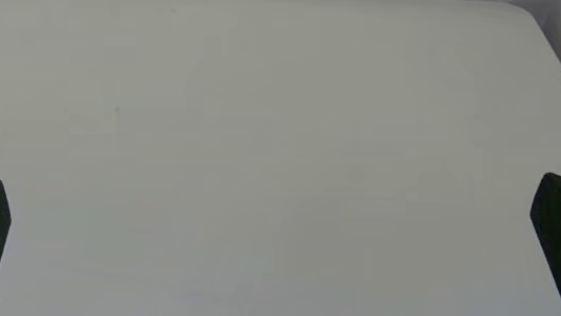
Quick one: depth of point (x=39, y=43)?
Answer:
About 0.60m.
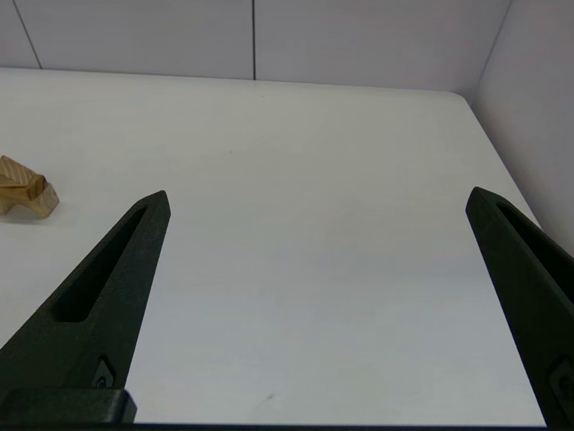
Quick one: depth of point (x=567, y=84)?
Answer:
About 0.47m.
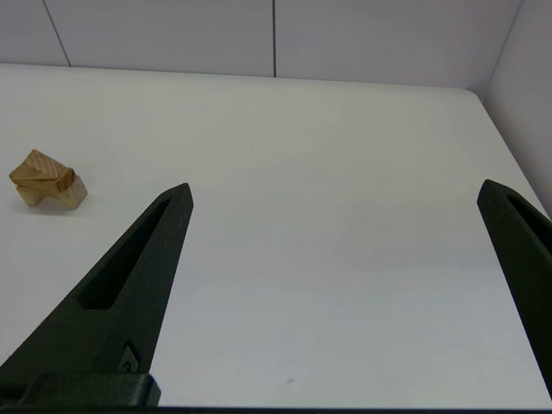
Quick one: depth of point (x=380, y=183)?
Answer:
About 0.47m.
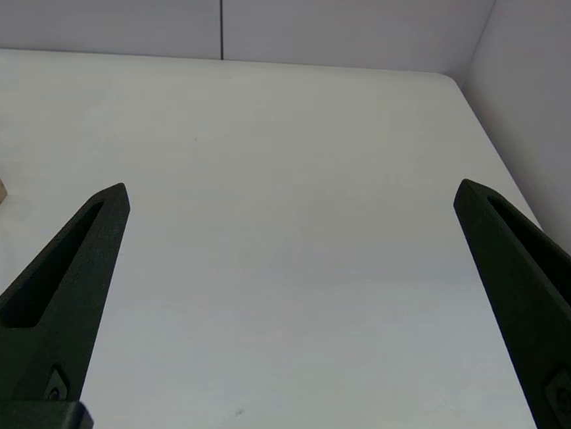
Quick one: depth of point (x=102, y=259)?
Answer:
About 0.10m.
